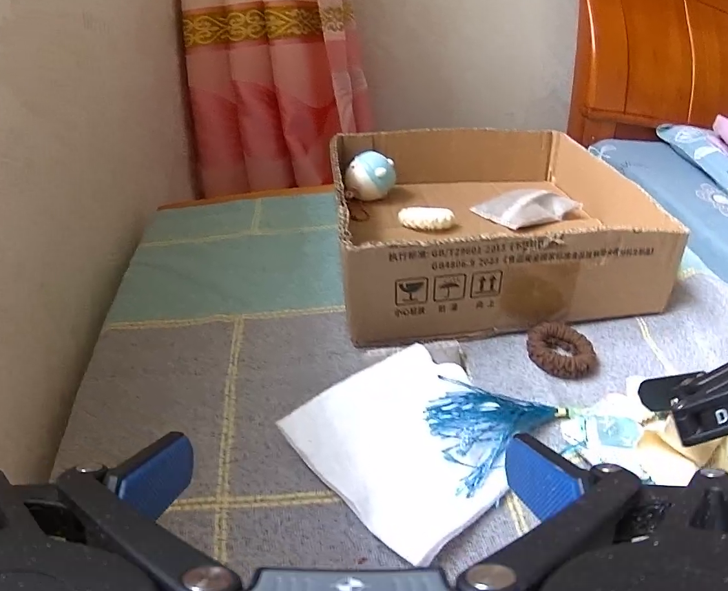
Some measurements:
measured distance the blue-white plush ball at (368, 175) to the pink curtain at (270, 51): 435 millimeters.
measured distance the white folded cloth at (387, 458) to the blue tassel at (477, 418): 51 millimeters.
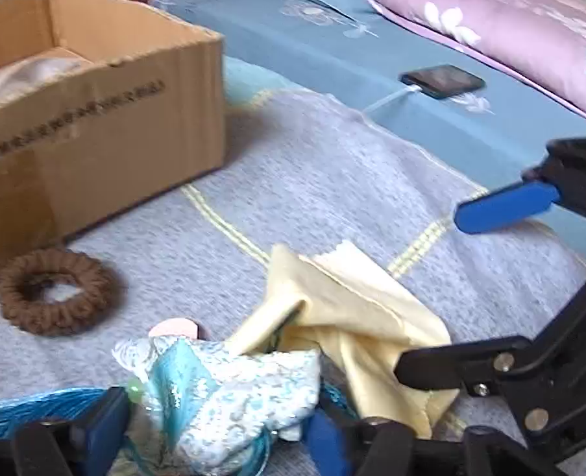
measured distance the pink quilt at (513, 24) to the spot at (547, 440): 860 millimeters.
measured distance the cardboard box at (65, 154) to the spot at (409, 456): 170 millimeters.
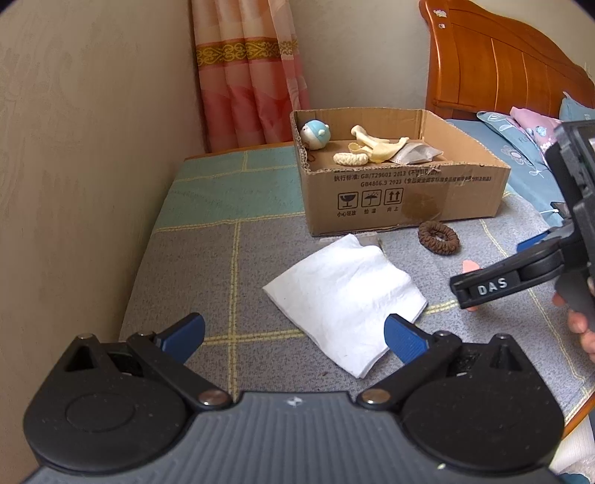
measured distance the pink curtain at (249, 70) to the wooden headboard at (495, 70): 1151 millimeters.
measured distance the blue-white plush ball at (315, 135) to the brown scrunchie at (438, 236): 236 millimeters.
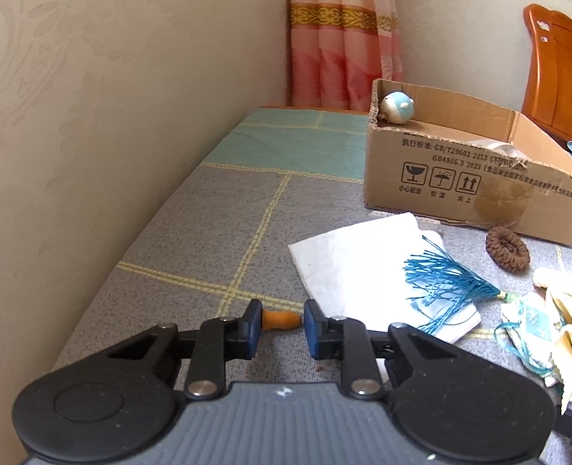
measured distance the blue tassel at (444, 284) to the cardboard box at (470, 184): 97 millimeters.
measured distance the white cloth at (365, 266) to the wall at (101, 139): 231 millimeters.
